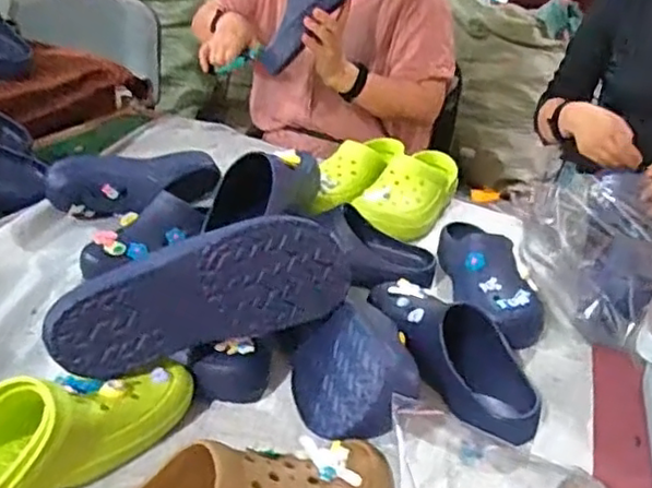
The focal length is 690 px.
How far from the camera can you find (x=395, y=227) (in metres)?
1.107

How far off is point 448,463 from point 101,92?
3.646ft

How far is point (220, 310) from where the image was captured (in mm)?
696

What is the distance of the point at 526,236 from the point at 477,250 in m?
0.263

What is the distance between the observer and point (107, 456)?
0.643 metres

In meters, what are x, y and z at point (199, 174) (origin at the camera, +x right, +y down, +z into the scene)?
(-0.203, -0.112, 1.137)

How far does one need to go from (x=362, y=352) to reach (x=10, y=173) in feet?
2.379

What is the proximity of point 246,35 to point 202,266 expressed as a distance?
0.800m

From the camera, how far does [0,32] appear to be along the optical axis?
4.351ft

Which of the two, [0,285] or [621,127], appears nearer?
[0,285]

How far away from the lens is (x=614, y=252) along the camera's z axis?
956 millimetres

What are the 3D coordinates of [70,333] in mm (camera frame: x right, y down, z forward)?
(-235, 83, 651)

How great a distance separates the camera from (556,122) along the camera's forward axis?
1.292m

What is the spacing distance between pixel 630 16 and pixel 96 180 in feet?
3.282

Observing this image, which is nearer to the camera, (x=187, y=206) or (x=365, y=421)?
(x=365, y=421)

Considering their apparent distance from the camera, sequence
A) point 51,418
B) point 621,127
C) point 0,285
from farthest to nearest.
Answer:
point 621,127 > point 0,285 > point 51,418

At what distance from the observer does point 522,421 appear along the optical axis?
73.3cm

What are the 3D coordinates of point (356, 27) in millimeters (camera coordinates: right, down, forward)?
(63, -436, 1420)

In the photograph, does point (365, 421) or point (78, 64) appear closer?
point (365, 421)

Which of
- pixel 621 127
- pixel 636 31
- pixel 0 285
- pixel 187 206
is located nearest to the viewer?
pixel 0 285

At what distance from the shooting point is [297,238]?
0.705 m

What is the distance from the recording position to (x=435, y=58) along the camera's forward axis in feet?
4.653

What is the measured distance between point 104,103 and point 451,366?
1.042 m
